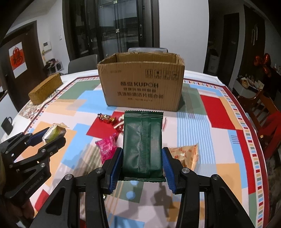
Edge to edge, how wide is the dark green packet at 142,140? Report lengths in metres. 0.042 m
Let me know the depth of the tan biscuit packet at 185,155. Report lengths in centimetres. 17.7 cm
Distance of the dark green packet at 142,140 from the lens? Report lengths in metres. 0.118 m
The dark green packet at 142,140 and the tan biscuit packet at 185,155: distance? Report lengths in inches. 4.2 in
